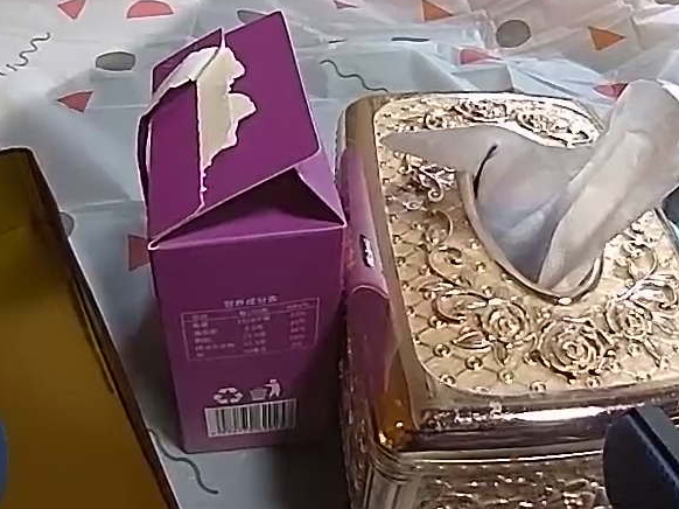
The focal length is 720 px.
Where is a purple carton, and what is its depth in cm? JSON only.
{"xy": [240, 194], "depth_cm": 21.7}
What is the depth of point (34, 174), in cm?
35.1
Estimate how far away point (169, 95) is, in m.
0.254
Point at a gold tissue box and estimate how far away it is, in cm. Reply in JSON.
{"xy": [487, 389], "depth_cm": 18.7}
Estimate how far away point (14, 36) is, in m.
0.537
